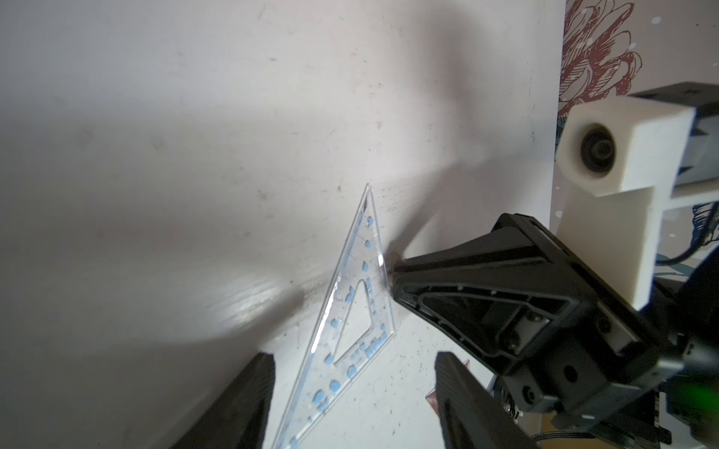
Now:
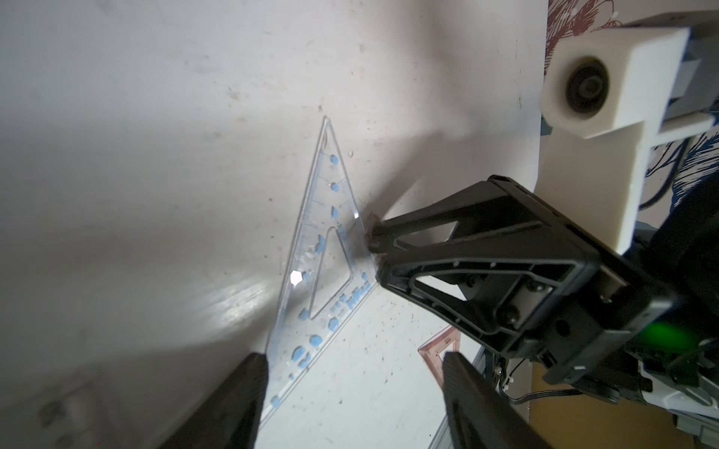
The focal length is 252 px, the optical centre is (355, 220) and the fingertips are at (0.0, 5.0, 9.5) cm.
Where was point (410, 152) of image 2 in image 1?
[430, 188]
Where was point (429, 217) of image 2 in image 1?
[449, 259]
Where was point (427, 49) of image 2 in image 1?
[445, 88]
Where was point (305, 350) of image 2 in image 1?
[324, 394]
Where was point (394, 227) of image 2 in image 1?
[415, 266]
